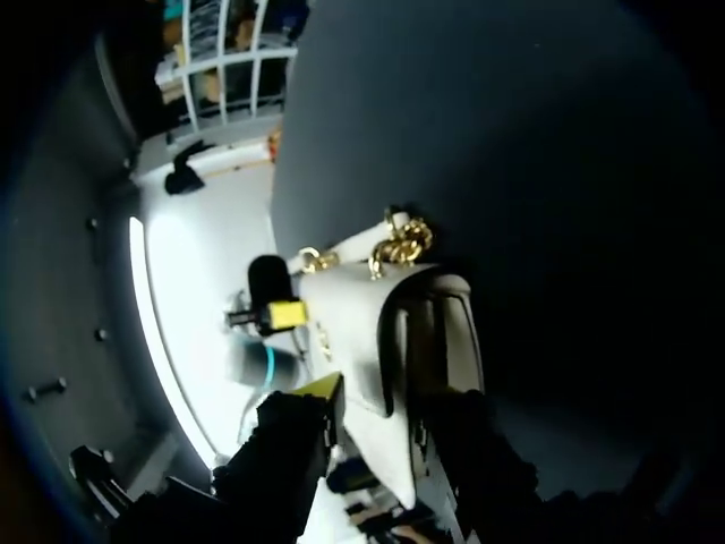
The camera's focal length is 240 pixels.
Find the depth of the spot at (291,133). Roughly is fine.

Approximately 30cm

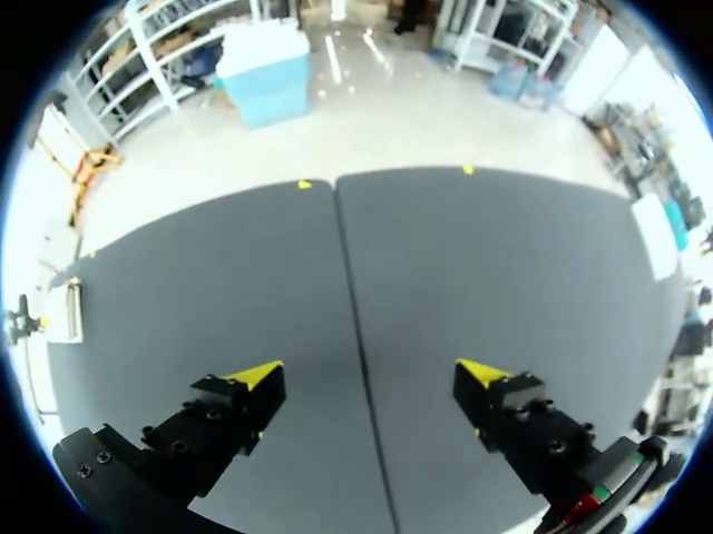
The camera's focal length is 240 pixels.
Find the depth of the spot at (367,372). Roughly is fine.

Approximately 26cm

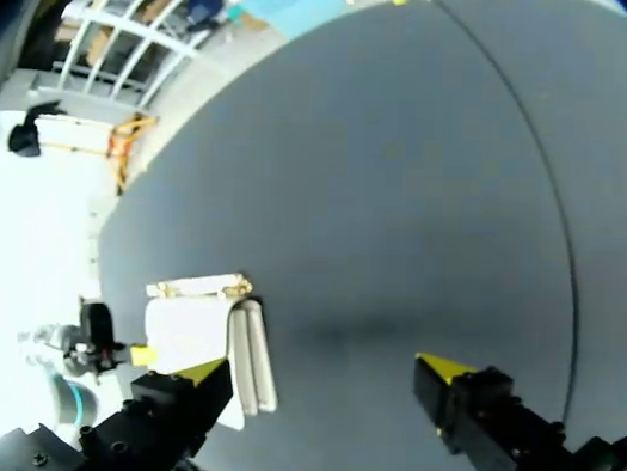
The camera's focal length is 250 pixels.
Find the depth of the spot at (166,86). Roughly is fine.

Approximately 236cm

